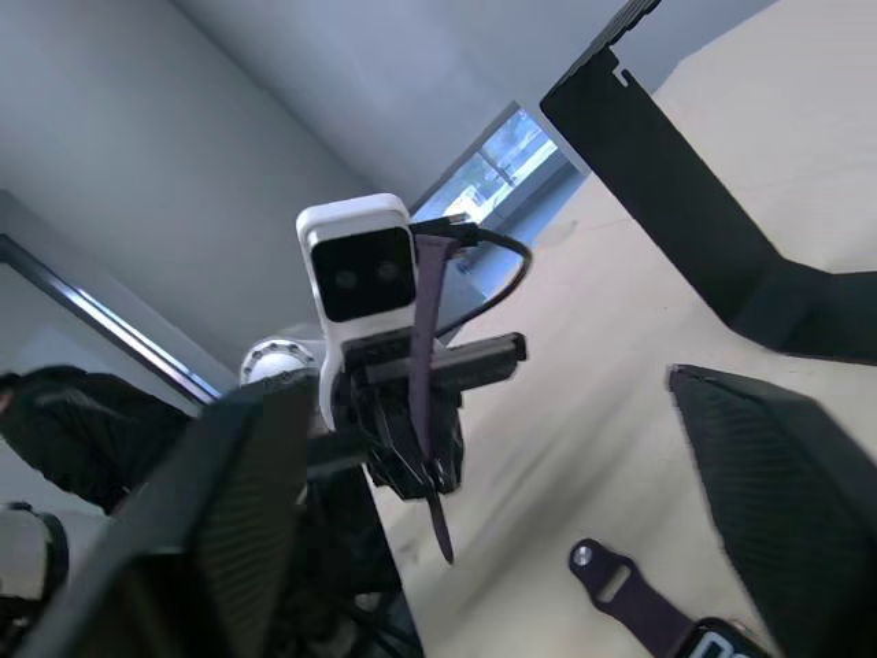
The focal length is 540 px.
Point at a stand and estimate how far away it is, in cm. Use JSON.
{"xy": [692, 221], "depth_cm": 26.0}
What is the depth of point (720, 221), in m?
0.26
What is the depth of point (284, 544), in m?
0.08
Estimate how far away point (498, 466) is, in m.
0.41
